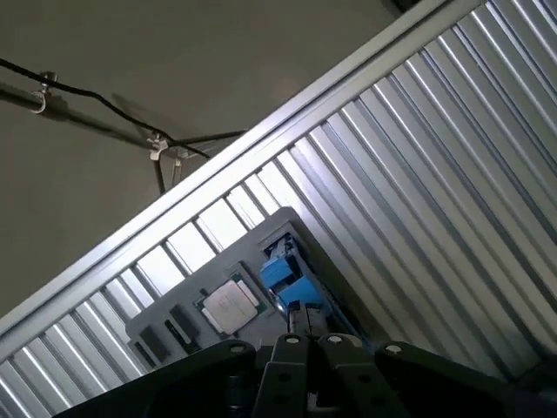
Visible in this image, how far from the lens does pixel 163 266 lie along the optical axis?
1.123 feet

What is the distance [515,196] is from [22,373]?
1.730ft

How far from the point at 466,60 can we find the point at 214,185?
277 mm

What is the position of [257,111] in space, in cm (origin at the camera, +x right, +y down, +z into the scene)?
(-6.7, -33.2, 112.4)

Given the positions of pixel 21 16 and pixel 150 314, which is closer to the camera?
pixel 150 314

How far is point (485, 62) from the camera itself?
33.6cm

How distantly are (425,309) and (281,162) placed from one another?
204mm

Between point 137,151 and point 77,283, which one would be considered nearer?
point 77,283

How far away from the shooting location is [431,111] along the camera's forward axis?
337 mm

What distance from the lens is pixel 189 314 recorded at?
1.093ft

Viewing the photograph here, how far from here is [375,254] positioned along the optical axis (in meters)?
0.34

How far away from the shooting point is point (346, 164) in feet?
1.11

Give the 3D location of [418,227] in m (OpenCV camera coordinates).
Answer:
(0.138, 0.014, 0.339)

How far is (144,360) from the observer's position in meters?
0.32

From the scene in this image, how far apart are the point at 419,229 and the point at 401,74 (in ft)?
0.50

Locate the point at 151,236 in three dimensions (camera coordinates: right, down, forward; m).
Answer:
(-0.125, 0.022, 0.342)

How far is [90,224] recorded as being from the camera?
116.8cm

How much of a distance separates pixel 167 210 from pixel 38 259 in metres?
1.12

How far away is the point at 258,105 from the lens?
1123 millimetres

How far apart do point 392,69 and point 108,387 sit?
1.403ft

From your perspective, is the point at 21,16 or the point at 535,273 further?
the point at 21,16
